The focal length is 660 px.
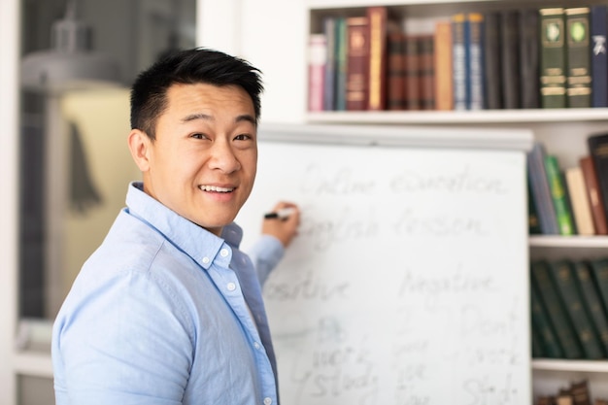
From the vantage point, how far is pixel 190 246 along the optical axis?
125 centimetres

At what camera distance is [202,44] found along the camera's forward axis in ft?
8.25

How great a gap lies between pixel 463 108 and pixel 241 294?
121cm

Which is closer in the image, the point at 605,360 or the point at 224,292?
the point at 224,292

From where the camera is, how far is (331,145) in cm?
202

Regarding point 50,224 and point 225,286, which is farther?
point 50,224

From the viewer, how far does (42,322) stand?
288 cm

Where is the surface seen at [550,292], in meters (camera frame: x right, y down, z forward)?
(0.80, 0.29, 2.15)

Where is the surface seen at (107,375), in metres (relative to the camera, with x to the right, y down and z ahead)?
(-0.30, 0.26, 1.01)

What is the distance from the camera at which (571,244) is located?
2096mm

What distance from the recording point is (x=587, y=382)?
2273 mm

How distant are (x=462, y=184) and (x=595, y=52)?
596 millimetres

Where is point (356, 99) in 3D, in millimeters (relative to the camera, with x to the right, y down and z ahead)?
(177, -345, 2225)

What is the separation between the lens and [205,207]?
1.27 m

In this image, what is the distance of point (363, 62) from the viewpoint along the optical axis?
7.22 ft

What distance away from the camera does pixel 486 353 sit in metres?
1.90

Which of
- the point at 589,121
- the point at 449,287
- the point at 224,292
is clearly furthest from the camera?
the point at 589,121

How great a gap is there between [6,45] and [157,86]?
5.96 feet

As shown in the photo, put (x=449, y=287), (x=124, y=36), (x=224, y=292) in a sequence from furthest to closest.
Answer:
(x=124, y=36) → (x=449, y=287) → (x=224, y=292)

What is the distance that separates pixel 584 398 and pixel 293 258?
1065 millimetres

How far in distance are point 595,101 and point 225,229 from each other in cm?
126

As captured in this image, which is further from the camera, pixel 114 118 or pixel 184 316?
pixel 114 118

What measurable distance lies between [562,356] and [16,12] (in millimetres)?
2466
